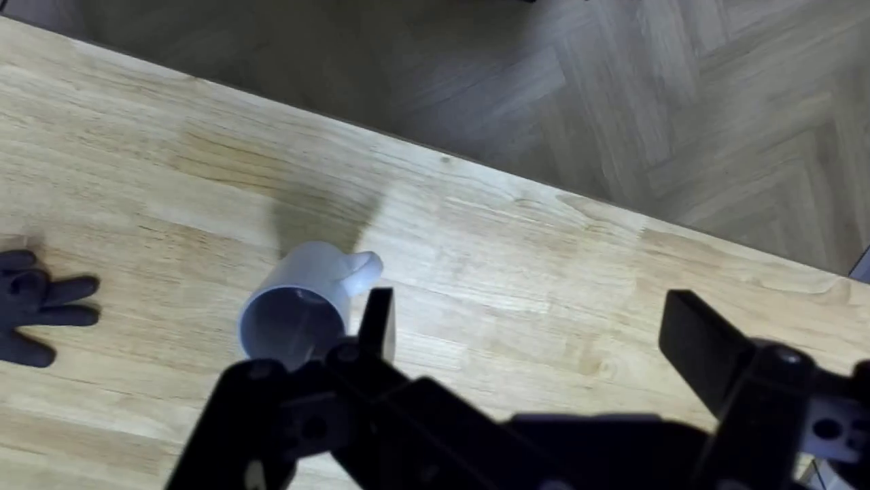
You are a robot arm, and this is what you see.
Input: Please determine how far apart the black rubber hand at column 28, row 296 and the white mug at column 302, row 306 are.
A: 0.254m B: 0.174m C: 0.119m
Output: A
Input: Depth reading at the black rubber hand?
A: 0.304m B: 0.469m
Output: B
